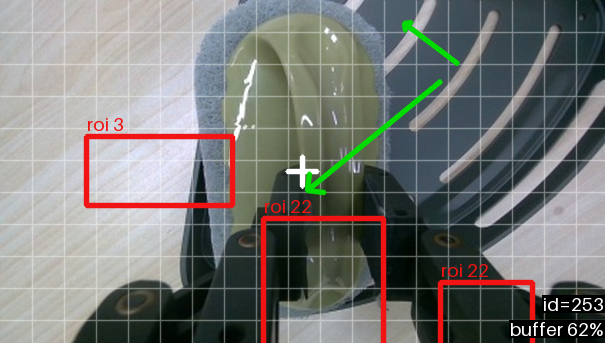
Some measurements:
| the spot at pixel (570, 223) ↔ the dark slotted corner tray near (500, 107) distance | 3.8 inches |
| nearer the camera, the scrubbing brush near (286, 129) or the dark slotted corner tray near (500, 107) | The scrubbing brush |
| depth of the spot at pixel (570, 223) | 8.4 inches |
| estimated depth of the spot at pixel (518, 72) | 7.7 inches |
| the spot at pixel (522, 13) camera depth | 7.5 inches |
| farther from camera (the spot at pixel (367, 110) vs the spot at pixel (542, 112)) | The spot at pixel (542, 112) |
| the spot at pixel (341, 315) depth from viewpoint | 8.5 inches |
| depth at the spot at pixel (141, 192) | 7.6 inches |
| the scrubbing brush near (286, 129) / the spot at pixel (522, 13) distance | 7.2 inches |
